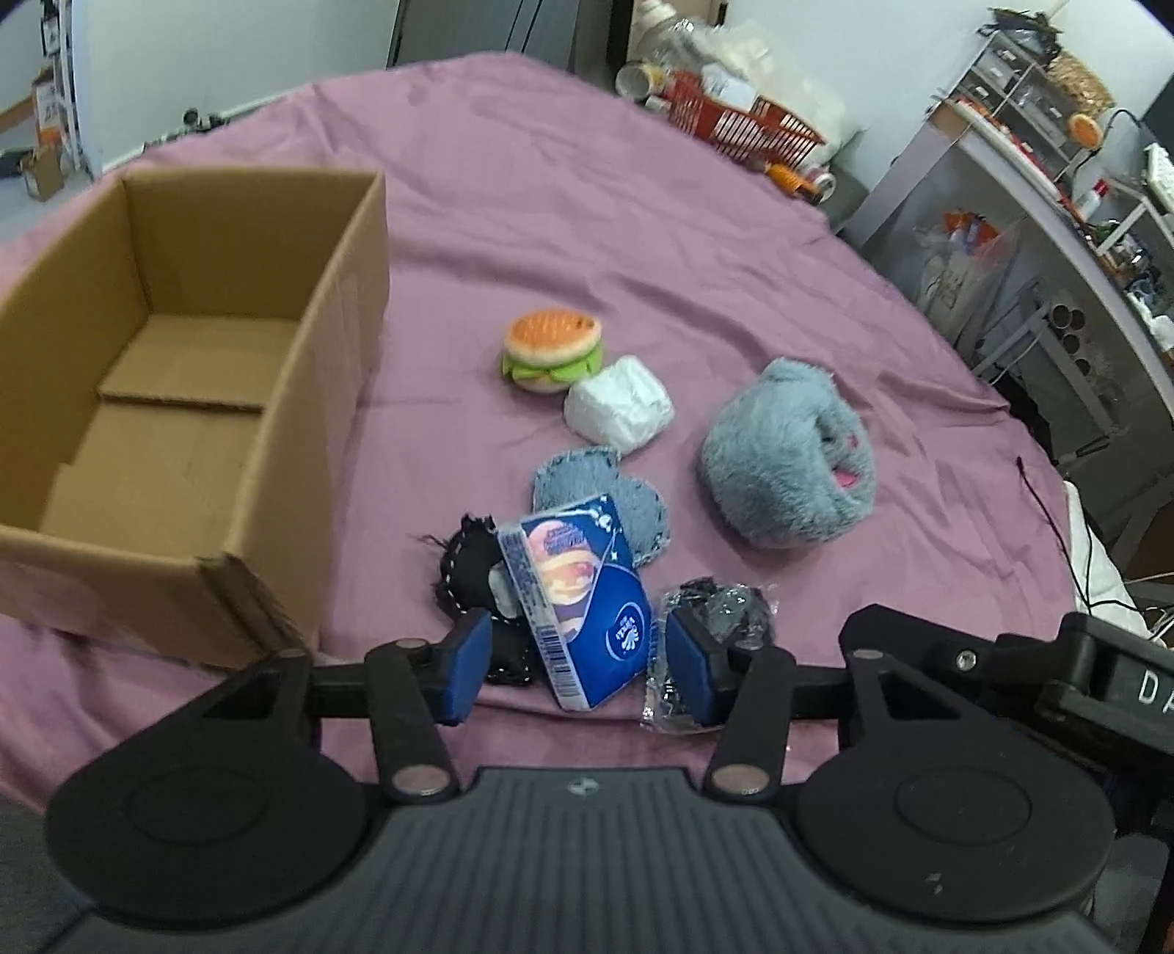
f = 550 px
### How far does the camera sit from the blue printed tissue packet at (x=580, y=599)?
180mm

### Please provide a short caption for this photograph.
Gripper above assorted soft items

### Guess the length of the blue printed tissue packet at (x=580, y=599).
67mm

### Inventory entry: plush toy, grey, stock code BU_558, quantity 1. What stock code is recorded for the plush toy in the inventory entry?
The recorded stock code is BU_558.

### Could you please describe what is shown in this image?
A black robotic gripper with blue fingertips faces a blue printed packet, a toy burger, a grey plush toy and other small items on a mauve cloth, with a cardboard box to the left.

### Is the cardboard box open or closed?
The cardboard box is open at the top.

